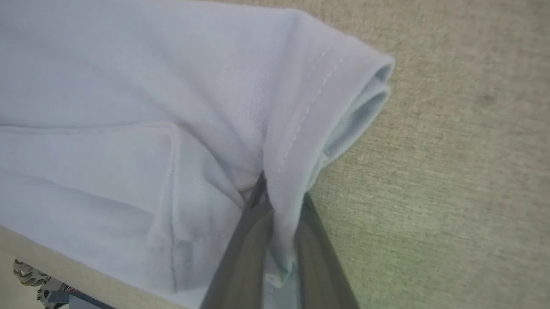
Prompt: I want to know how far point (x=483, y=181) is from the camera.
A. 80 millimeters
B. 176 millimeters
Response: A

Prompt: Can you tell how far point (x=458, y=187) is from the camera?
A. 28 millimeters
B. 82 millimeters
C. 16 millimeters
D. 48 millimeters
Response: B

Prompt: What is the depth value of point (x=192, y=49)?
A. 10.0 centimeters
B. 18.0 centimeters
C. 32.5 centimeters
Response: A

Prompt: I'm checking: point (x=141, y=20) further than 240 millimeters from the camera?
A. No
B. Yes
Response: A

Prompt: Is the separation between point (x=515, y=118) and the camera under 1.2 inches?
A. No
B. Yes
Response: A

